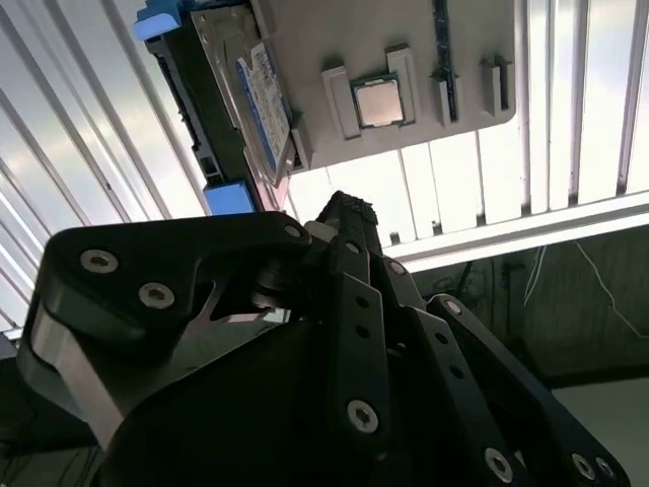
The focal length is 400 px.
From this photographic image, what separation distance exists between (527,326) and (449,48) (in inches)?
59.81

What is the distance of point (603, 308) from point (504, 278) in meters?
0.439

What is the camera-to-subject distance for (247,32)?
227mm

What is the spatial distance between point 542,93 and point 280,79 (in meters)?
0.201

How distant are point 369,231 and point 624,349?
1.924 m

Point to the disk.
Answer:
(248, 101)

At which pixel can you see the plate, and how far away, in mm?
(335, 30), 280 mm

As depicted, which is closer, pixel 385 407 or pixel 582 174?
pixel 385 407

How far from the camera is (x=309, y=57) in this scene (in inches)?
11.36

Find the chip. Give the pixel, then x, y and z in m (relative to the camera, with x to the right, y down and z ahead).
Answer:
(377, 101), at (0.041, -0.103, 0.297)

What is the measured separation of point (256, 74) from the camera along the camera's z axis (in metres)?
0.223

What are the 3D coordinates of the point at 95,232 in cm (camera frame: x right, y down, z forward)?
(-4.4, -0.2, 7.7)

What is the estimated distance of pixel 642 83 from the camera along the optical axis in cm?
30.1

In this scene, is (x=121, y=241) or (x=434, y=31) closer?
(x=121, y=241)

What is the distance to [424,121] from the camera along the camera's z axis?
310mm

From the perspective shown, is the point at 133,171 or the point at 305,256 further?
the point at 133,171

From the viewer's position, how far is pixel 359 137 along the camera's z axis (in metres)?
0.310

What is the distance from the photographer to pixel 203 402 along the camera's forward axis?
2.48 inches

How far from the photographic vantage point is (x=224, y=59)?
173 millimetres

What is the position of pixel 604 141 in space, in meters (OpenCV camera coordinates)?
(0.232, -0.082, 0.326)
